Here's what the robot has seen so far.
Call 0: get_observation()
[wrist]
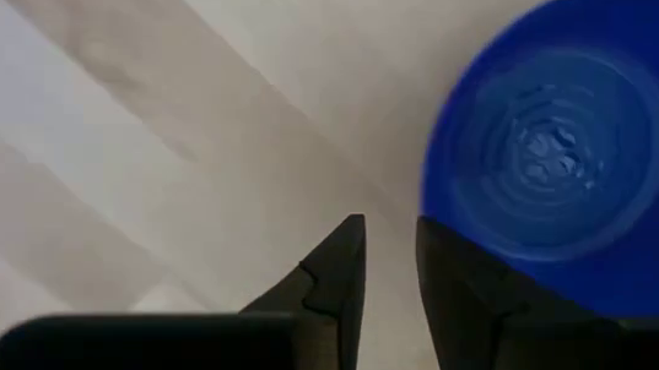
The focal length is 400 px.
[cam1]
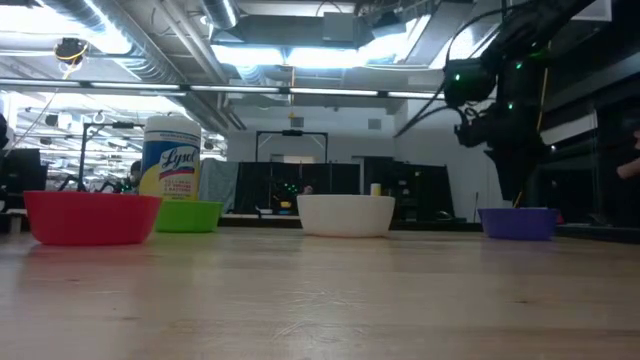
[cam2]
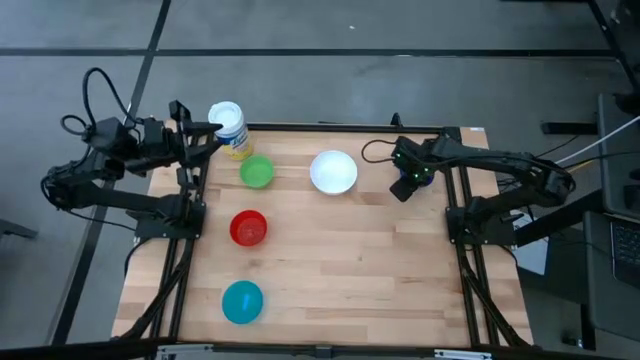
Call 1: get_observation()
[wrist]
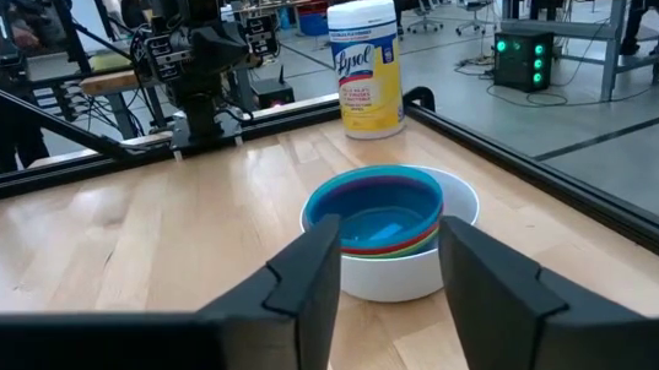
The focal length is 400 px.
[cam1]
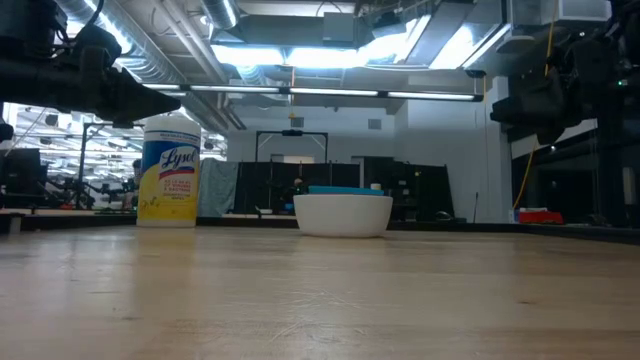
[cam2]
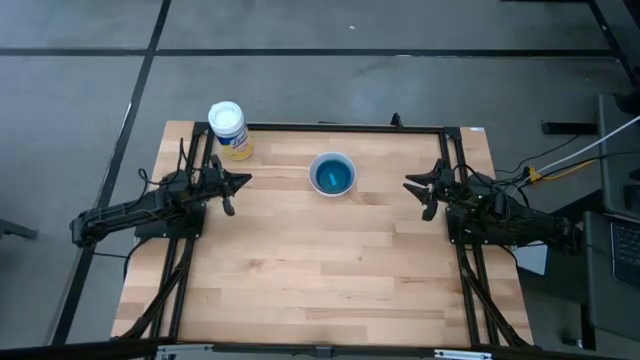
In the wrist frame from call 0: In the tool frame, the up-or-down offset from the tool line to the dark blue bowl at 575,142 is 9 millimeters up.
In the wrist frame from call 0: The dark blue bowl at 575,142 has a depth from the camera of 159 millimeters.
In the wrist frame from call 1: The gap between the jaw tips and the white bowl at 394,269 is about 198 millimeters.
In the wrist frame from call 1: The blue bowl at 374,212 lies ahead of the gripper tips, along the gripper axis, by 256 millimeters.
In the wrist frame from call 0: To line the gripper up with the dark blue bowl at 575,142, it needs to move 77 millimeters to the right.
